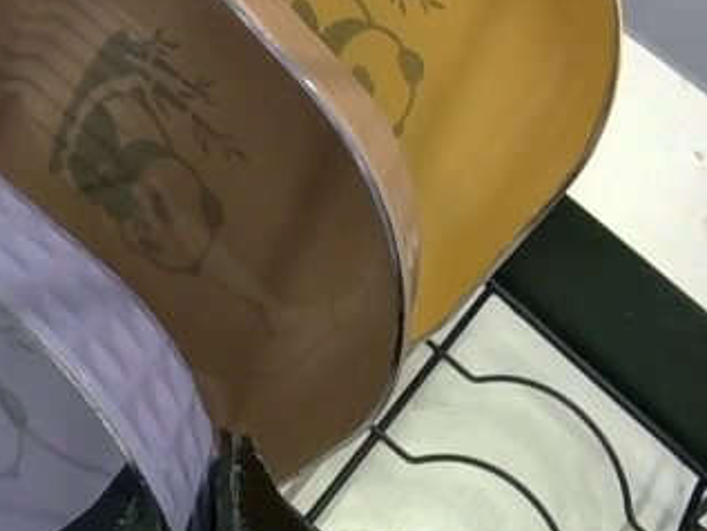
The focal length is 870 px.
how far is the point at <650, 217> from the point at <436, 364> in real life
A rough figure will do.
around 13 cm
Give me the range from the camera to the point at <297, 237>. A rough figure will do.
around 18 cm
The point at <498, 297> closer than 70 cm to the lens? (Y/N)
Y
